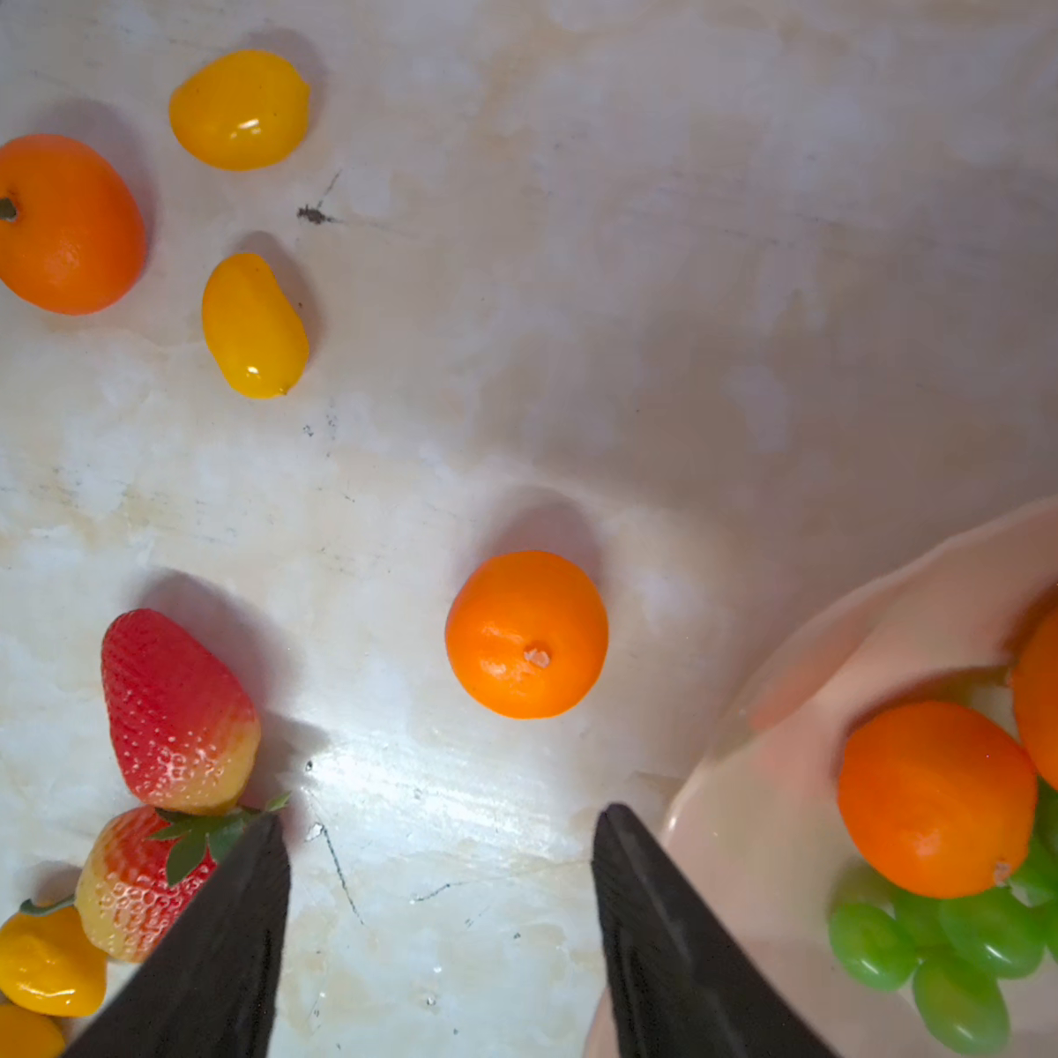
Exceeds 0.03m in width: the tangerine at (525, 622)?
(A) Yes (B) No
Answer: (A)
